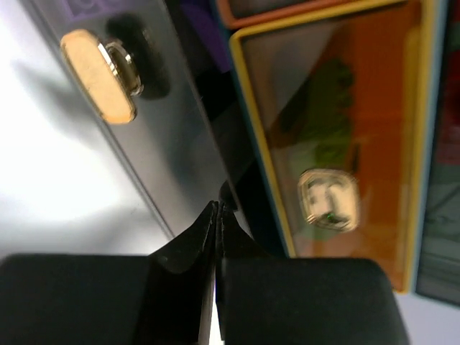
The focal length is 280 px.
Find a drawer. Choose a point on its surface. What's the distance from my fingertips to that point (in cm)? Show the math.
Where the fingertips would meet: at (218, 208), depth ≈ 14.9 cm
Drawer: at (329, 77), depth ≈ 11.1 cm
Forward = object depth - fingertip depth = 11.1 - 14.9 = -3.8 cm
Right of the fingertips ≈ 4.6 cm
Down from the fingertips ≈ -5.6 cm
Total distance = √(forward² + right² + down²) = √((-3.8)² + 4.6² + (-5.6)²) = 8.2 cm
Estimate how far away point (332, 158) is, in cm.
13.3
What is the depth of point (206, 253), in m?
0.08
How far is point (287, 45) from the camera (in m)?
0.11
